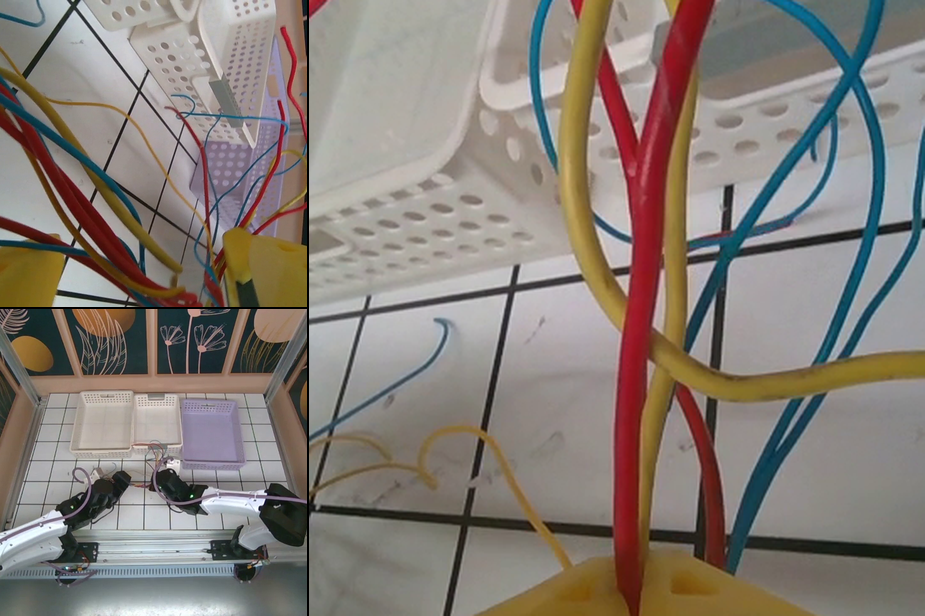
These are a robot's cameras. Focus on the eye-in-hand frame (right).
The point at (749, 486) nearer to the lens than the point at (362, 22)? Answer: Yep
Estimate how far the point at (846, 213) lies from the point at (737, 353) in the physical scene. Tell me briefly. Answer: Taking depth into account, the point at (737, 353) and the point at (846, 213) are 5.9 centimetres apart.
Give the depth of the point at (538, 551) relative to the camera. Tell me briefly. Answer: Along the camera's viewing axis, the point at (538, 551) is 23.0 centimetres out.
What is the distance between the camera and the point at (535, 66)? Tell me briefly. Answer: The depth of the point at (535, 66) is 19.5 centimetres.
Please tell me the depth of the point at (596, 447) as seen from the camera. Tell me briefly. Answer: The point at (596, 447) has a depth from the camera of 23.7 centimetres.
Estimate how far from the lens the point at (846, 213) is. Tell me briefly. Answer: Along the camera's viewing axis, the point at (846, 213) is 22.3 centimetres out.
